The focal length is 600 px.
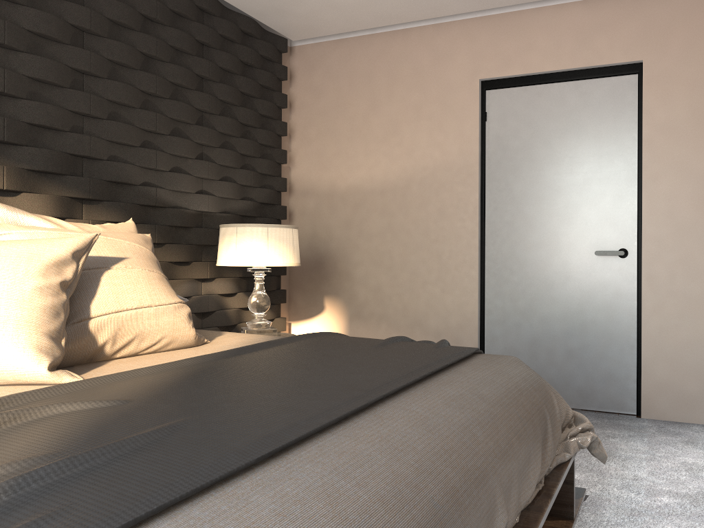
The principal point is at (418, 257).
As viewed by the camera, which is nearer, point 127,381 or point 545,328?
point 127,381

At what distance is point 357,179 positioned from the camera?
4.29 m

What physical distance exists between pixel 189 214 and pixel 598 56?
2.58m

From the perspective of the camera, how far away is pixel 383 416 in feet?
4.24

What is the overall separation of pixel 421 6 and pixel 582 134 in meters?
1.28

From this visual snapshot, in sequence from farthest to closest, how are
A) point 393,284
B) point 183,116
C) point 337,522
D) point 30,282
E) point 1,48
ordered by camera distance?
point 393,284, point 183,116, point 1,48, point 30,282, point 337,522

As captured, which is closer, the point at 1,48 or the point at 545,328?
the point at 1,48

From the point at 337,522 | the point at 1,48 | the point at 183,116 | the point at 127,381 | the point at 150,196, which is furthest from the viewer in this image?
the point at 183,116

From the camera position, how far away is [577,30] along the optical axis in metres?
3.69

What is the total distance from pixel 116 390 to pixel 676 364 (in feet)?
10.0

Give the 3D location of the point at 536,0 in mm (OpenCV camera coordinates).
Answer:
(720, -1567, 3678)

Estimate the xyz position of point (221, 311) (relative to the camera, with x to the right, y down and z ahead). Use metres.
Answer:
(-1.21, 0.33, 3.71)

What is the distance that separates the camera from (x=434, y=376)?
170 centimetres

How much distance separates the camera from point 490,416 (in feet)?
4.99

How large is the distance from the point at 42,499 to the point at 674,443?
2.94 metres

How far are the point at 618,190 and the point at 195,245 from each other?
2.53 metres

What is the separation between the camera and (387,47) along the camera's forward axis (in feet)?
13.8

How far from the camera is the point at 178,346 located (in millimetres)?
1966

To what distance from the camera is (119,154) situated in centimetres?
305

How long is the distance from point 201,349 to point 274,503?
1.23 m

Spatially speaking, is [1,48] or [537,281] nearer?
[1,48]

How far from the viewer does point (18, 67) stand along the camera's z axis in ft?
8.41

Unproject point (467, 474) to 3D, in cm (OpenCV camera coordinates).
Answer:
(10, 44, 122)
